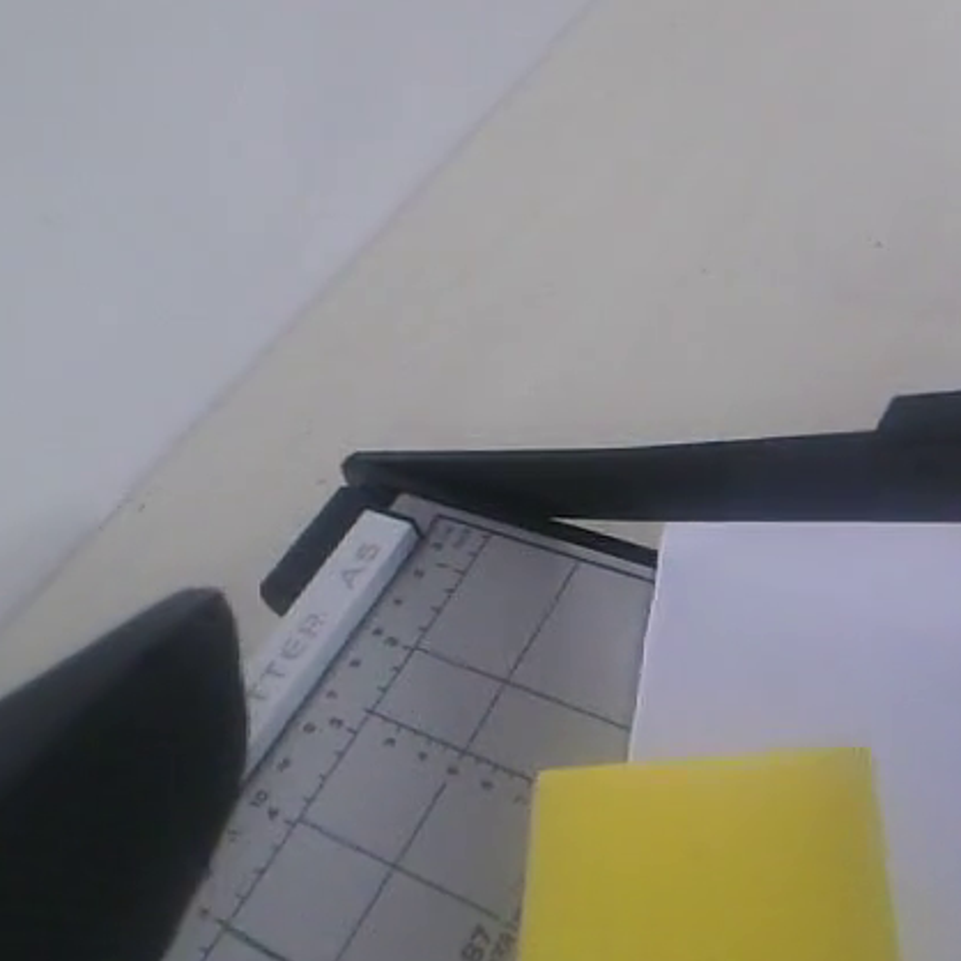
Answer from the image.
<question>What's the horizontal offset of the cutter blade from the tool tip in this view?</question>
<answer>Right by 21 mm.</answer>
<question>Which gripper-frame move puts the fingers right at the yellow cube?</question>
<answer>Right by 9 mm, then down by 69 mm, then forward by 49 mm.</answer>
<question>Distance between end-effector fingertips and the white paper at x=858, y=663?</question>
<answer>165 mm.</answer>
